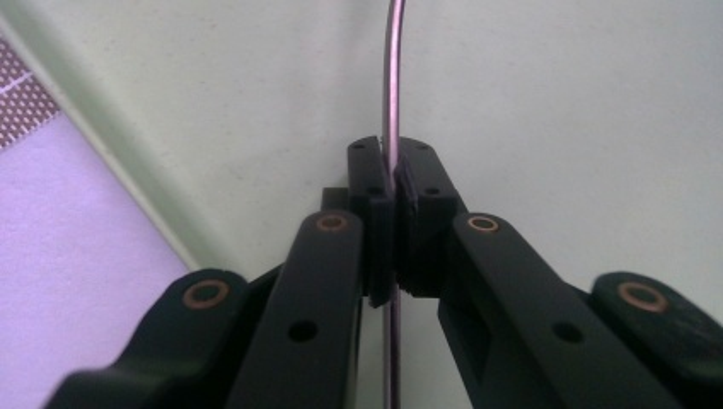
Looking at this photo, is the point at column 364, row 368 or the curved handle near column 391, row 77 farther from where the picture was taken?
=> point at column 364, row 368
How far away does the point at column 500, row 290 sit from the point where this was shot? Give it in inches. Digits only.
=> 2.4
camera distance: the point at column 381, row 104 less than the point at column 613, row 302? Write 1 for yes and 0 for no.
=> 0
